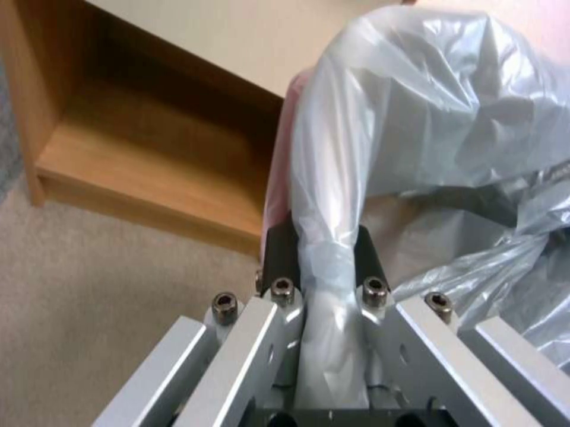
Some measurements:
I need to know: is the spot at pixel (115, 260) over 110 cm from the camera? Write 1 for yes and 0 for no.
0
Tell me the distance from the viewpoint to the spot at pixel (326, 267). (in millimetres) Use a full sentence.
In camera coordinates, the spot at pixel (326, 267) has a depth of 101 mm.
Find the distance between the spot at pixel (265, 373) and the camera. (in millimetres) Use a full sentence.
The distance between the lens and the spot at pixel (265, 373) is 83 mm.
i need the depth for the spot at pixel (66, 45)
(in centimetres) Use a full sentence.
The spot at pixel (66, 45) appears at a camera distance of 41.4 cm.
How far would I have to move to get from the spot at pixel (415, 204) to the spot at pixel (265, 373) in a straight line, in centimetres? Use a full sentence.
The spot at pixel (265, 373) lies at a distance from the spot at pixel (415, 204) of about 14.0 cm.
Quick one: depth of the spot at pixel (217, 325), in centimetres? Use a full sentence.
The spot at pixel (217, 325) lies at roughly 9.4 cm from the camera.
